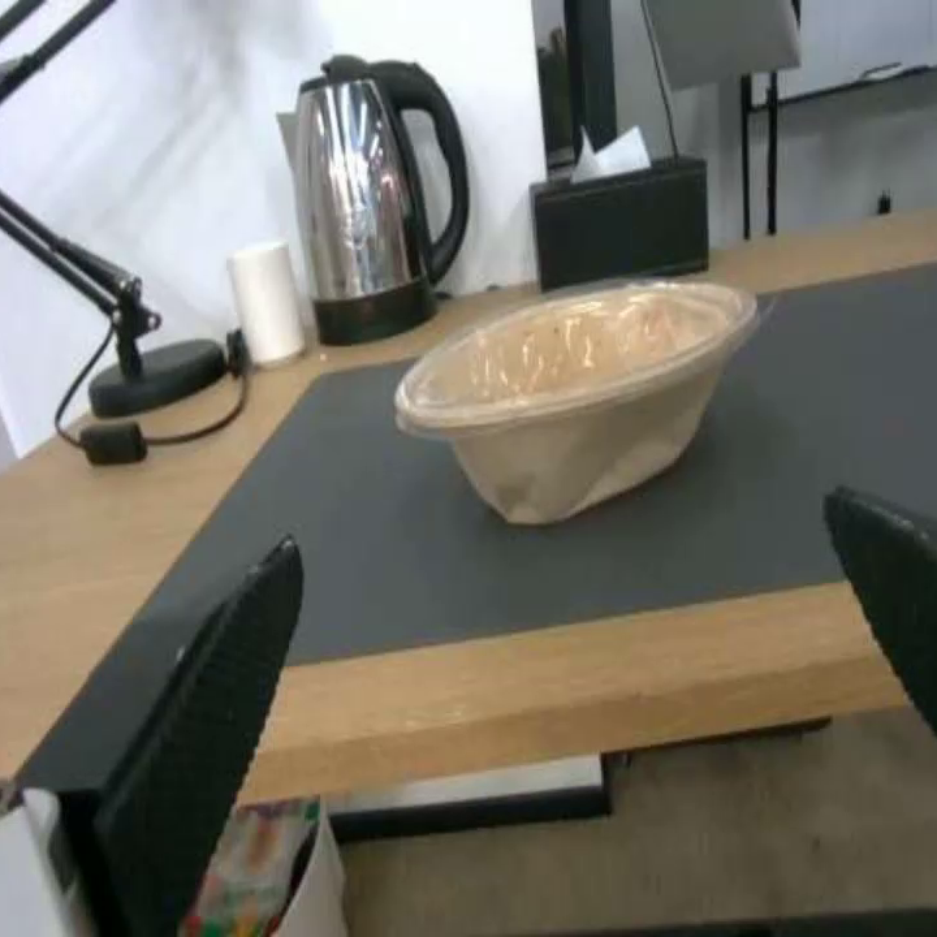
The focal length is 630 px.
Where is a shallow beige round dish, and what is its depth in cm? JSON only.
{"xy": [570, 398], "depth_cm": 27.8}
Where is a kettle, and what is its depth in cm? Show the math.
Position in the image: (375, 262)
Opposite edges: (299, 208), (467, 178)
Apparent size = √((467 − 299)² + (208 − 178)²) = 171 px
Actual size ≈ 19.5 cm
Distance from the camera = focal length × actual size / apparent size = 630 × 19.5 / 171 = 71.8 cm
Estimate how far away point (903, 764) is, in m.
1.123
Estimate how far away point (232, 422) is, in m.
0.594
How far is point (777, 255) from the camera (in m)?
0.742
